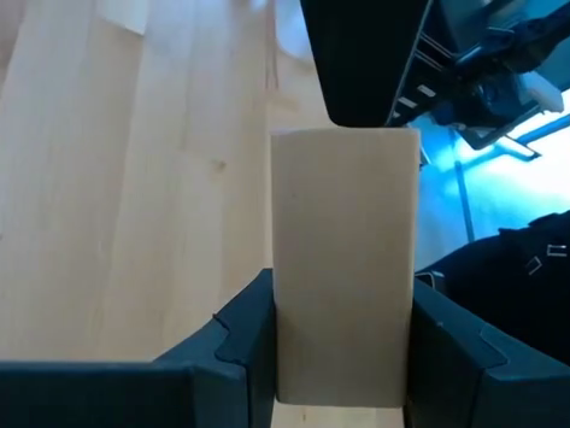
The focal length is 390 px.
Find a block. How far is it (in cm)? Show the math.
Pixel: (344, 229)
Endpoints: (340, 407), (345, 128)
Size in the image = sqrt((345 - 340)^2 + (407 - 128)^2) = 279 px
Physical size ≈ 6.4 cm
Distance = focal length * physical size / size in the image = 390 * 6.4 / 279 = 8.9 cm
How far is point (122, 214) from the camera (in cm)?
32.8
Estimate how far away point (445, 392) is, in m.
0.072
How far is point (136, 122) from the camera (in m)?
0.362
